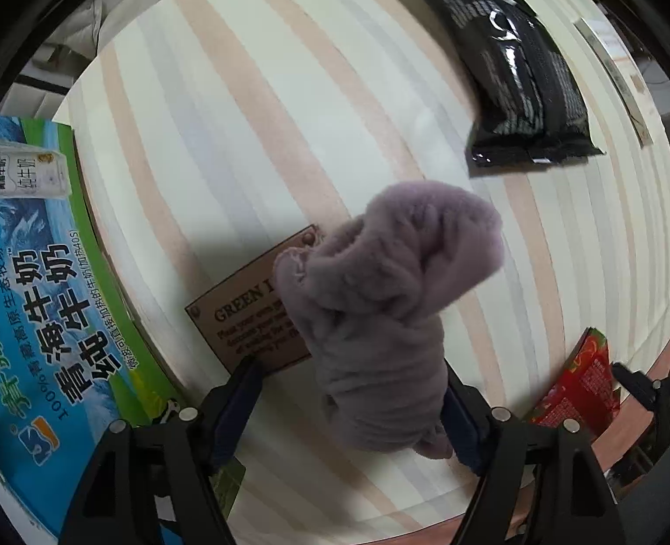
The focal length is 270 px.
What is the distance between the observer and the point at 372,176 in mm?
61

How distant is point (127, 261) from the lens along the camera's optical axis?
68 millimetres

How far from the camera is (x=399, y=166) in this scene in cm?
6.0

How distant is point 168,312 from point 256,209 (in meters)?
0.043

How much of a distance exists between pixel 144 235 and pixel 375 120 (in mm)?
73

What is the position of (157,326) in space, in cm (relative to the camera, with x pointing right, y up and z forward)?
(-5.8, -1.7, 7.3)

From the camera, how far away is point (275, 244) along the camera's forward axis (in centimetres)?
6.6

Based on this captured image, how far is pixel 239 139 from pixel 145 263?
0.154ft

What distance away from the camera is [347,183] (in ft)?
0.203

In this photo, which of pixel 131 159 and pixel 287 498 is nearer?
pixel 131 159

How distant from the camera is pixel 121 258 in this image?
0.068 m

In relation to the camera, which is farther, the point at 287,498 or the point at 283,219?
the point at 287,498

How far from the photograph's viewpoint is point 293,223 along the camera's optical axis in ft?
0.211

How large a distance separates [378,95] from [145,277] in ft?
0.277

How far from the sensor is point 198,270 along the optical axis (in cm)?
6.8

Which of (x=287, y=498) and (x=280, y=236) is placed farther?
(x=287, y=498)

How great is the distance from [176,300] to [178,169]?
38 mm

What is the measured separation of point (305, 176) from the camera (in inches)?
2.43

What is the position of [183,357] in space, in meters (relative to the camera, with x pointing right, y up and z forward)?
(-0.050, -0.027, 0.075)

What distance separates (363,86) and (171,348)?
0.315 ft

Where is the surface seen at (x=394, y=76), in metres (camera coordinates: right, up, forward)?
(0.015, 0.050, 0.054)
